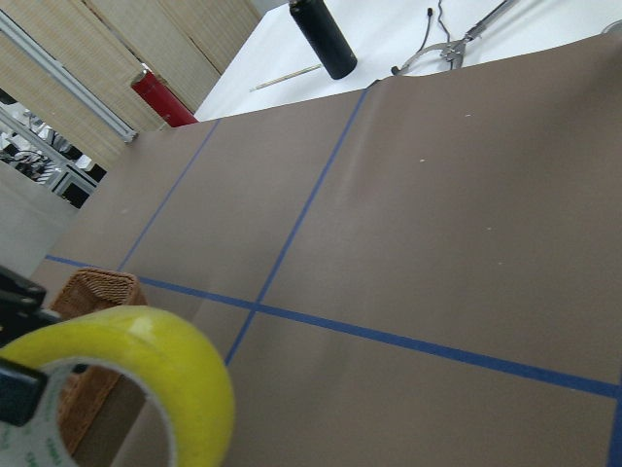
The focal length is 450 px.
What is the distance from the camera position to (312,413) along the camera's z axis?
1.465ft

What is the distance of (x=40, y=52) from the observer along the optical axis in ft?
3.602

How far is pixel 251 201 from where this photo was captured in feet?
2.407

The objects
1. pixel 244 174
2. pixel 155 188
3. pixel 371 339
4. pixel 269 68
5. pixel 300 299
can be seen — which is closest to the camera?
pixel 371 339

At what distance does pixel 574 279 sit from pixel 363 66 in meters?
0.758

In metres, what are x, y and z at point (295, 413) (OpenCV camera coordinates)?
(-0.016, 0.185, 0.456)

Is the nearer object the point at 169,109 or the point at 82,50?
the point at 169,109

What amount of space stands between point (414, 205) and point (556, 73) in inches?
8.94

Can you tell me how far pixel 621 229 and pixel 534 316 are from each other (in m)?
0.106

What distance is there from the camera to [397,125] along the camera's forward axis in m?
0.636

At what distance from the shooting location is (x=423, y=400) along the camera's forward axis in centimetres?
39.3

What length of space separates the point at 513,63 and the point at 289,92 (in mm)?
661

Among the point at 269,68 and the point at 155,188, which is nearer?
the point at 155,188

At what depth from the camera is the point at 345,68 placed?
102.3cm

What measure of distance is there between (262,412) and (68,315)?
473mm

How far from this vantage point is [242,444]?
1.545 ft

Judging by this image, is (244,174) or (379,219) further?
(244,174)

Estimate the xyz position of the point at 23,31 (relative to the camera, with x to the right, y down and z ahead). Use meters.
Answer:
(-0.687, -0.479, 1.066)

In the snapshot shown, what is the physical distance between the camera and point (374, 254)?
522 millimetres

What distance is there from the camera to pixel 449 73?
639 millimetres

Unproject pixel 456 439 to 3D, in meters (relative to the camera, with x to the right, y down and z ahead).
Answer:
(0.117, 0.167, 0.360)

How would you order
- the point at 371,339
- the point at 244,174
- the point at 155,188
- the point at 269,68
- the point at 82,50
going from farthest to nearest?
the point at 82,50, the point at 269,68, the point at 155,188, the point at 244,174, the point at 371,339

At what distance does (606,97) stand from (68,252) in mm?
1073
